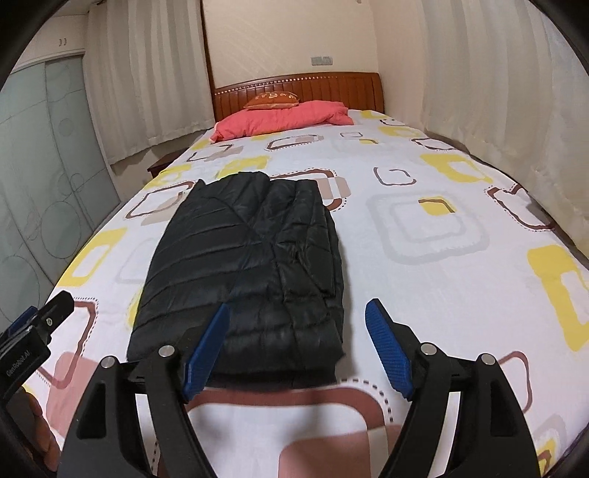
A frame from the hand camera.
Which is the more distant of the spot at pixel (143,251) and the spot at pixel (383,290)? the spot at pixel (143,251)
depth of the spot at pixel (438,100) 74.7 cm
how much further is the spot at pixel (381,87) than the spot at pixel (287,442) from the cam 130.7 cm
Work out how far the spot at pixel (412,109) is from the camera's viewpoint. 111.3 cm
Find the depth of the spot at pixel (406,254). 34.0 cm
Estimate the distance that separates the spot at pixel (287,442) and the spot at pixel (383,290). 22.4 cm
